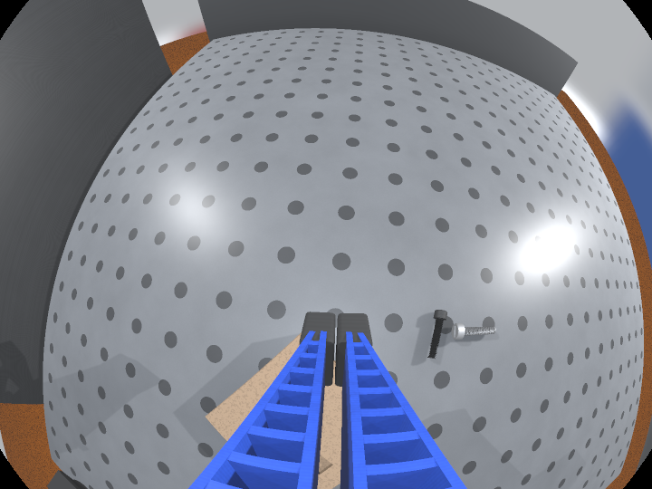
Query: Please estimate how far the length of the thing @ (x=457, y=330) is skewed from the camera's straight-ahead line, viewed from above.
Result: 82°
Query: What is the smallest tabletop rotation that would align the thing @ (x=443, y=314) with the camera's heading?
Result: 18°
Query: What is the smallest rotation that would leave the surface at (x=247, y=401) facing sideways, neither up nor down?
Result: 90°
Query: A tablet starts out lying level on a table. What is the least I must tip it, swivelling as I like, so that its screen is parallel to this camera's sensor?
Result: 22°
